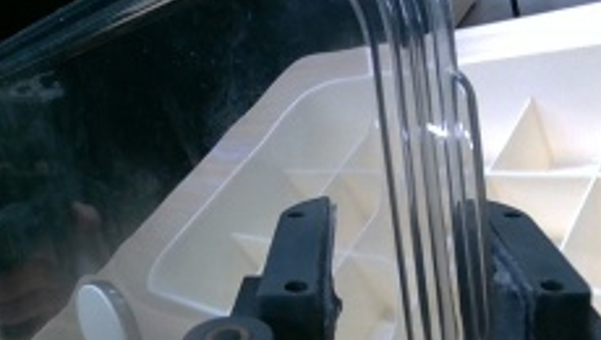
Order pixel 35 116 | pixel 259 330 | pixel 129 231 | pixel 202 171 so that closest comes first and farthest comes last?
pixel 259 330 < pixel 202 171 < pixel 129 231 < pixel 35 116

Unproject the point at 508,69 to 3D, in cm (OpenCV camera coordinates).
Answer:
(11.7, -5.7, 31.5)

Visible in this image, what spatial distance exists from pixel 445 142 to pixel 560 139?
0.27m

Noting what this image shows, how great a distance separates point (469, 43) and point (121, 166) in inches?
15.43

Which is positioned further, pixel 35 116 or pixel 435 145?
pixel 35 116

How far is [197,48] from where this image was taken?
18.1 cm

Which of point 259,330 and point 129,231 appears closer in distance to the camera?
point 259,330

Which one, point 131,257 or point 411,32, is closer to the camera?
point 411,32

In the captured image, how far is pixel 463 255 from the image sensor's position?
3.45 inches

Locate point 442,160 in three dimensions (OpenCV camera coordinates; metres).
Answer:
(0.022, -0.001, 0.087)

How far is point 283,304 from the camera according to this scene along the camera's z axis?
7.3 cm

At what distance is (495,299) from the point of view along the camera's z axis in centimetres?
8.5

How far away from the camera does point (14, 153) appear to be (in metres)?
0.28

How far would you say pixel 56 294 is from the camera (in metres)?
0.28

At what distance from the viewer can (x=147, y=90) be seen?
0.20 meters

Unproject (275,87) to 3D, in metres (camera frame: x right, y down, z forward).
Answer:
(-0.007, -0.023, 0.167)

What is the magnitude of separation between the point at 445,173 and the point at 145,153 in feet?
0.50

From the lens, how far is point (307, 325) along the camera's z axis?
0.07m

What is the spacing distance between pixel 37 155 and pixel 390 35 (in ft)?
0.73

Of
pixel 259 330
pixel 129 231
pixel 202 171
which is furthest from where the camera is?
pixel 129 231

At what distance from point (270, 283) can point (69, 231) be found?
0.21 meters

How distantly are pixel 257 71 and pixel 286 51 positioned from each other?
0.02 meters

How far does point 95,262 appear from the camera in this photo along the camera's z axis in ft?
0.83
